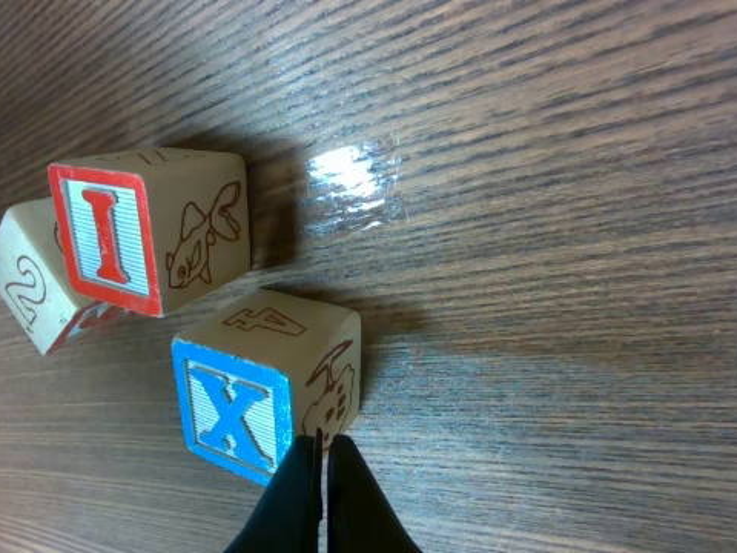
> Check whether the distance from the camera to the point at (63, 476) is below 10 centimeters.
No.
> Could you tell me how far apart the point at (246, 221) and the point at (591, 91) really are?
Roughly 7.5 centimeters.
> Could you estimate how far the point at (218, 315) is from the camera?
Roughly 10.9 centimeters.
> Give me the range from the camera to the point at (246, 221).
Roughly 11.7 centimeters.
